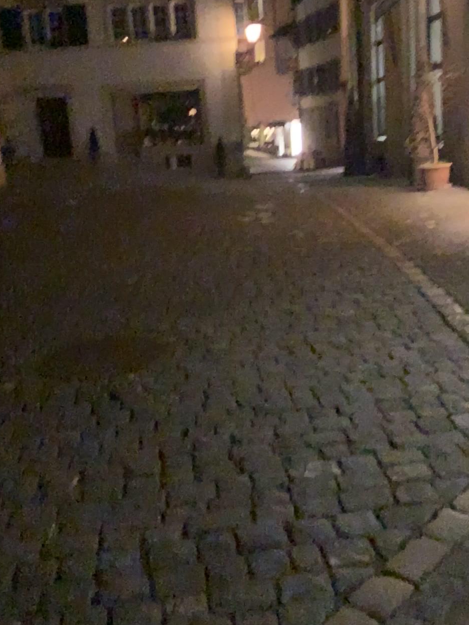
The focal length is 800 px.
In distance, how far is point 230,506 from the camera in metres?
2.85

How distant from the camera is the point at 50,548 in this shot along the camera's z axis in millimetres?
2694

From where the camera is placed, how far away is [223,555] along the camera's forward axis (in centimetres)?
256

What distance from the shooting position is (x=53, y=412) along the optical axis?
12.5 ft

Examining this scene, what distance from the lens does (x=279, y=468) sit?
3.09 metres

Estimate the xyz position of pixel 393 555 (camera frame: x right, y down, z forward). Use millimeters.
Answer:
(486, 747, 2456)

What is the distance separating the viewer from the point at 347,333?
4.65 metres

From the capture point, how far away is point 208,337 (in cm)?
475

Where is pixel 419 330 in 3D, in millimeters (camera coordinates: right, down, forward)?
(1071, 103, 4584)

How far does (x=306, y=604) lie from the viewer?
2279 mm

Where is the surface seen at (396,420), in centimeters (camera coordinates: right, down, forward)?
(70, 46, 342)

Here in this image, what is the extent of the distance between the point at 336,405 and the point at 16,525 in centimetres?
149

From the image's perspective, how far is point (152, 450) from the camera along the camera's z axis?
132 inches
